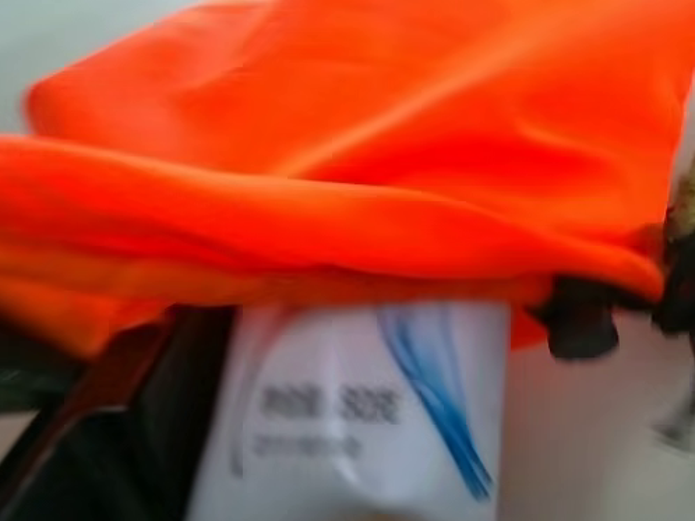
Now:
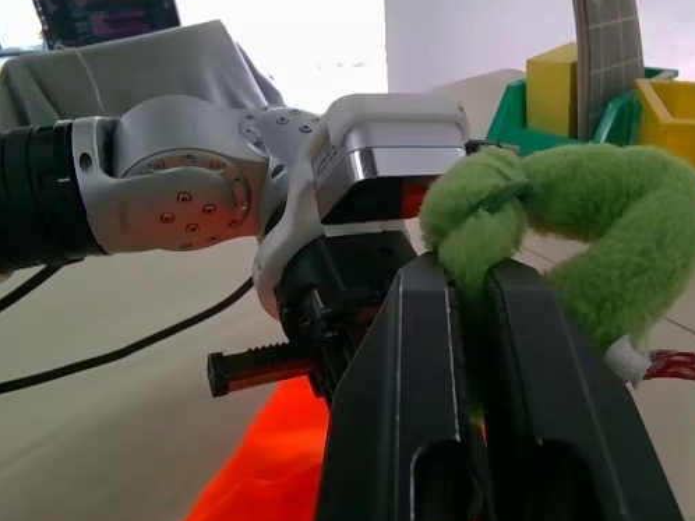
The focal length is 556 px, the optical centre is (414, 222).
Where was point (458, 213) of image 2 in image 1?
moved
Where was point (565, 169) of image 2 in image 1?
moved
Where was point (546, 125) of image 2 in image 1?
out of view
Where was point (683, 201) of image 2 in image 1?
moved
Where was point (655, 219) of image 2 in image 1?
moved
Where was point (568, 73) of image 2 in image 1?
out of view
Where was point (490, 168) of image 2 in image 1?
moved
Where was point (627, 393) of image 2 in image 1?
on the gripper
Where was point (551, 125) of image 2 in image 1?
out of view
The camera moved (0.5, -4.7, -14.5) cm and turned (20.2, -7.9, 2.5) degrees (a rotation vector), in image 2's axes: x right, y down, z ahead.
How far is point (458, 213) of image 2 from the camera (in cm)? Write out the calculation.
Same point in image 1: it moved, so can't triangulate
Depth ≈ 9.2 cm
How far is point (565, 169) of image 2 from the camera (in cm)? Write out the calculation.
Same point in image 1: it moved, so can't triangulate
Depth ≈ 9.8 cm
